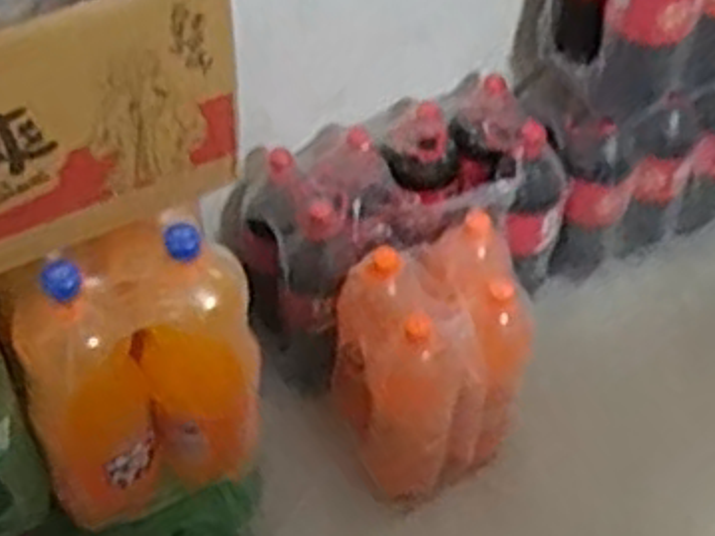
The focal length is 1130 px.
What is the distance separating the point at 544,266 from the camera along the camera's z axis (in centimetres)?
171.9

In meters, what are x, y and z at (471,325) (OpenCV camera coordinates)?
(0.133, 0.068, 1.333)

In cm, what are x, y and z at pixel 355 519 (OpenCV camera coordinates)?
(-0.3, 33.8, 151.7)

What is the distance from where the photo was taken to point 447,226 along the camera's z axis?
1.49 metres

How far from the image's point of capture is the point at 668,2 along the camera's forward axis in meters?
1.46

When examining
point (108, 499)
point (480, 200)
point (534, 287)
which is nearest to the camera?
point (108, 499)

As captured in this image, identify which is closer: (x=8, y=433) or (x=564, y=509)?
(x=8, y=433)

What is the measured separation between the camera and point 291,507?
152.1cm

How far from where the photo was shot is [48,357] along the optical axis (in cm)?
91.7

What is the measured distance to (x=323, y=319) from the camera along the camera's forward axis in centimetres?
150.8

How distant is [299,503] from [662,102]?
2.413 feet

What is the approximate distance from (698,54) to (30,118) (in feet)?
3.34

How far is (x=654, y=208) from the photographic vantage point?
5.603 feet

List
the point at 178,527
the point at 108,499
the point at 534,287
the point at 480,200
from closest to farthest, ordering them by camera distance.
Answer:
1. the point at 108,499
2. the point at 178,527
3. the point at 480,200
4. the point at 534,287

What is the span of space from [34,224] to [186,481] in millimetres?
360

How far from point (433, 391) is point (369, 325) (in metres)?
0.11

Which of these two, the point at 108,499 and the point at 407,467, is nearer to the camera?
the point at 108,499

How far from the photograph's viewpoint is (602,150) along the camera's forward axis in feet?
5.23

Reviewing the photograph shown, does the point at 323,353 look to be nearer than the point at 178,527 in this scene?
No

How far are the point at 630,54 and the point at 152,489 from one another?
862 millimetres

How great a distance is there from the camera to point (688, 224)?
1793mm

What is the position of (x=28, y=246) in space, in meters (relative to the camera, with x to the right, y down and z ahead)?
(-0.258, -0.017, 0.869)

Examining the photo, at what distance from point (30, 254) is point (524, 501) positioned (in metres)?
0.89
